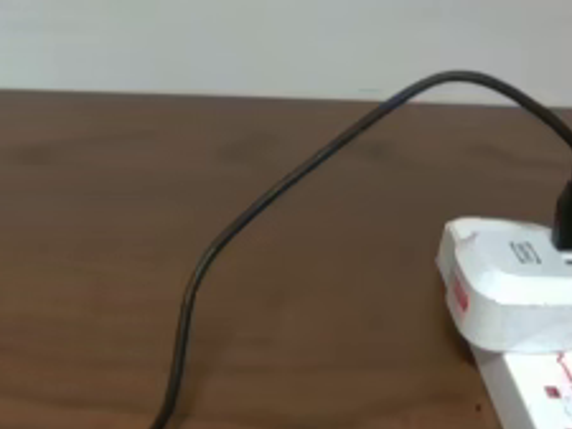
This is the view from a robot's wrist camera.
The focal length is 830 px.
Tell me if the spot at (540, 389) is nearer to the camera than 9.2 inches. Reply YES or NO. NO
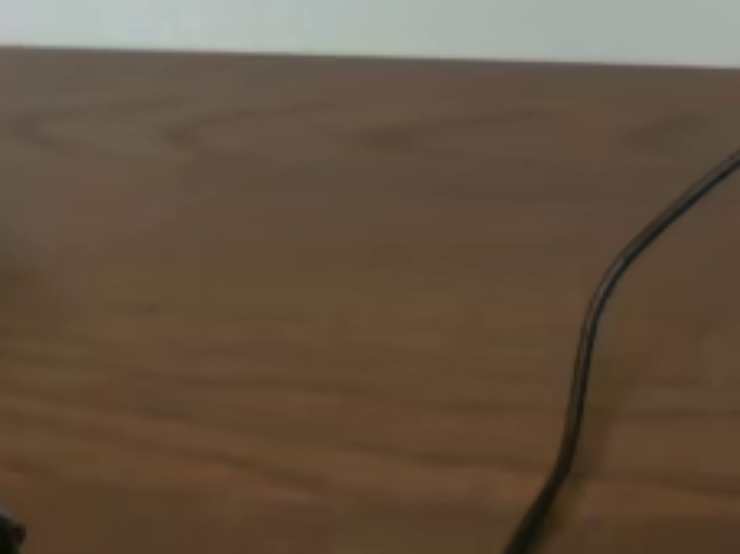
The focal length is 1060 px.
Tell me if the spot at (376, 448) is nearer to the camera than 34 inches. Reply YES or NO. YES
